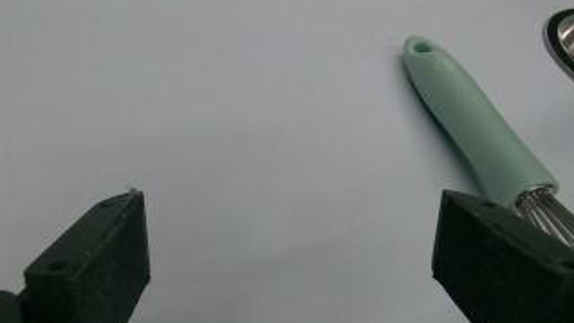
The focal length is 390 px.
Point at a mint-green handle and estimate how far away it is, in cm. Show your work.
Pixel: (509, 170)
Edge pixels: (453, 137), (492, 105)
Apparent size = sqrt((492 - 453)^2 + (137 - 105)^2) = 50 px
True size: about 2.3 cm
Depth = focal length * true size / apparent size = 390 * 2.3 / 50 = 17.9 cm
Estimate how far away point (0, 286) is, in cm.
13.7
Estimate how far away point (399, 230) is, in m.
0.171
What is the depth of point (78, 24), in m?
0.231
